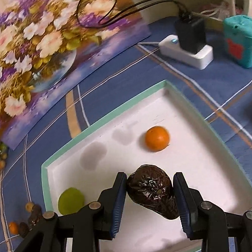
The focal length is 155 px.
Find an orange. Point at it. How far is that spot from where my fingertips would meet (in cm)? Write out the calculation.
Where the fingertips would meet: pixel (149, 179), depth ≈ 12.9 cm
Orange: pixel (157, 138), depth ≈ 19.8 cm
Forward = object depth − fingertip depth = 19.8 − 12.9 = 6.9 cm
Right of the fingertips ≈ 1.0 cm
Down from the fingertips ≈ -3.4 cm
Straight-line distance = √(forward² + right² + down²) = √(6.9² + 1.0² + (-3.4)²) = 7.8 cm
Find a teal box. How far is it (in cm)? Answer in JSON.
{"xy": [246, 39], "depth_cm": 17.9}
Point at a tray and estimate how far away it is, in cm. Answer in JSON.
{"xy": [99, 131], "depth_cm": 25.9}
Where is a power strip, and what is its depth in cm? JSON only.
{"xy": [199, 60], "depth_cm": 24.8}
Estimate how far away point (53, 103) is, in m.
0.37
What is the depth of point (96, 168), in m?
0.24
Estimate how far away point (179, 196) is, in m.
0.09
